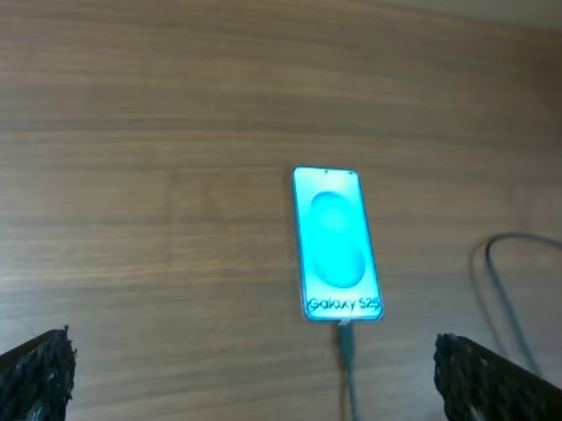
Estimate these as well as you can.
**Question:** how far the phone at x=339, y=276 from gripper fingers
I need it in millimeters.
**Answer:** 253 millimeters

